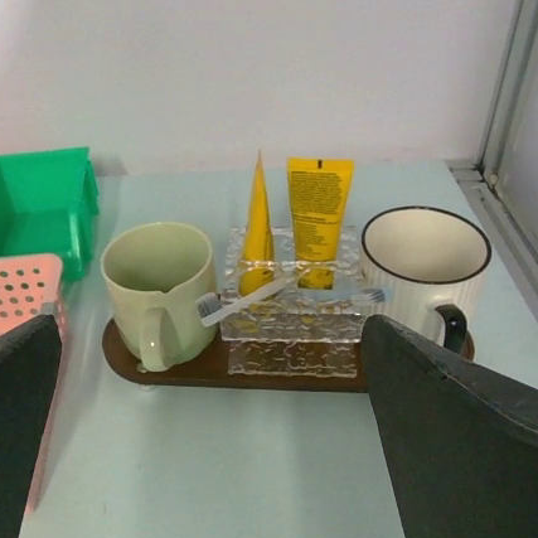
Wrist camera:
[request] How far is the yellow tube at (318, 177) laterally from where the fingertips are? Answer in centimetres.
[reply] Right: 7.6 centimetres.
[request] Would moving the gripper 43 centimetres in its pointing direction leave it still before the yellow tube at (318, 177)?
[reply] No.
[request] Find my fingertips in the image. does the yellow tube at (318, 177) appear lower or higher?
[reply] Higher.
